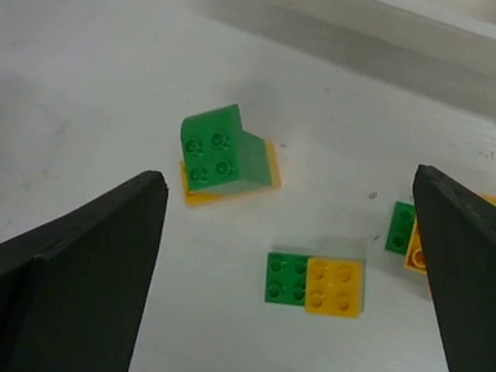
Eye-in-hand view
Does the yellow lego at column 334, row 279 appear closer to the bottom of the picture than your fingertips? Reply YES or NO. YES.
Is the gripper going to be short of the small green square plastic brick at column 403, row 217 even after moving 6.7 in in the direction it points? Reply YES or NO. NO.
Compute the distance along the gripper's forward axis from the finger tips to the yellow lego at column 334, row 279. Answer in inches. 1.5 in.
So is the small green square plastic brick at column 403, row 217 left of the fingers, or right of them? Right.
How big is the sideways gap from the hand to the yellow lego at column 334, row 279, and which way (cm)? Right: 2.2 cm.
